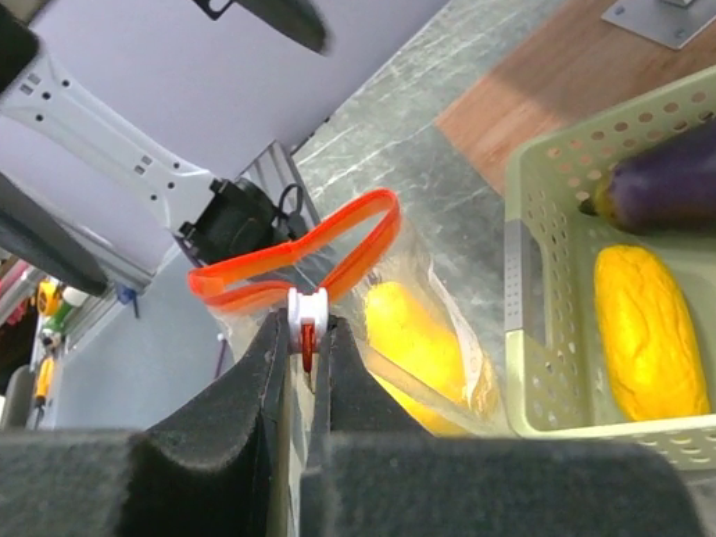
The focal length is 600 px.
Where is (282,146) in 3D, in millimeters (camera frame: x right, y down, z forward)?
(-110, -176, 859)

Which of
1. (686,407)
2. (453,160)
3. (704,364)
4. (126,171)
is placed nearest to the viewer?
(686,407)

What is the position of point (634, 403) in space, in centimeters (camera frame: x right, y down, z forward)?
(14.4, 7.0, 32.2)

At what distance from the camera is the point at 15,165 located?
2.536 feet

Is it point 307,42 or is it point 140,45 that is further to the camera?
point 140,45

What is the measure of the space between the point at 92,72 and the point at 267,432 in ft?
2.628

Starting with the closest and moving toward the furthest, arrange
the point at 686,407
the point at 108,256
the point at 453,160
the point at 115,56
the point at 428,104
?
the point at 686,407, the point at 453,160, the point at 428,104, the point at 115,56, the point at 108,256

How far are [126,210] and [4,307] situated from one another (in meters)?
0.709

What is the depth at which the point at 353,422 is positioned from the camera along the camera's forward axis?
8.3 cm

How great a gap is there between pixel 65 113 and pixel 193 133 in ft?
1.238

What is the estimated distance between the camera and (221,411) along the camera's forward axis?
0.085 meters

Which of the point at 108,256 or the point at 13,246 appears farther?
the point at 108,256

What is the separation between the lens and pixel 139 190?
1.664ft

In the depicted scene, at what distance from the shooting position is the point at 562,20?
1.891 feet

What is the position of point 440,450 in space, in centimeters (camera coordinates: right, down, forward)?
(0.4, 1.0, 3.3)

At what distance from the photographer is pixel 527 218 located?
39.0 cm

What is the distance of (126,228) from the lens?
87.2 centimetres

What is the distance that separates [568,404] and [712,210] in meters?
0.136

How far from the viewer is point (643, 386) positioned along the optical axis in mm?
319

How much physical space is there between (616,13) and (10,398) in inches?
42.68

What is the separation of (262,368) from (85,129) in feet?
1.461

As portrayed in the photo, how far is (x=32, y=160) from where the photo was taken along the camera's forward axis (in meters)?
0.774

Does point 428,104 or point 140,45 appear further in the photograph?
point 140,45
